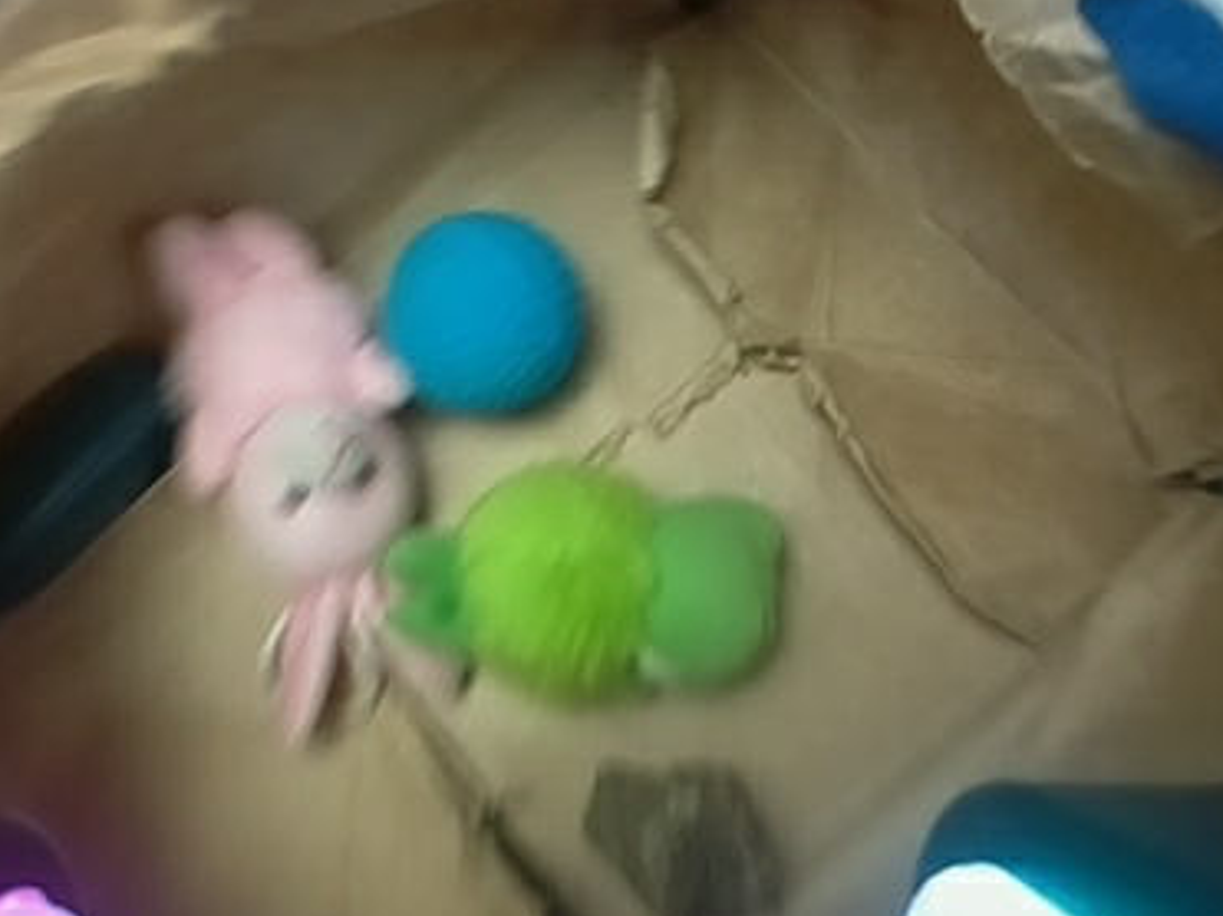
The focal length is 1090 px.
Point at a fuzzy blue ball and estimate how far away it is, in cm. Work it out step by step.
Location: (489, 304)
Endpoints: (384, 313), (585, 313)
Span in pixels = 585 − 384 = 201 px
True span ≈ 4.0 cm
Depth = focal length × true span ÷ span in pixels = 1090 × 4.0 ÷ 201 = 21.7 cm
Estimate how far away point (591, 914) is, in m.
0.219
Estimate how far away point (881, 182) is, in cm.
23.5
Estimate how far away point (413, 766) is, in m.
0.228
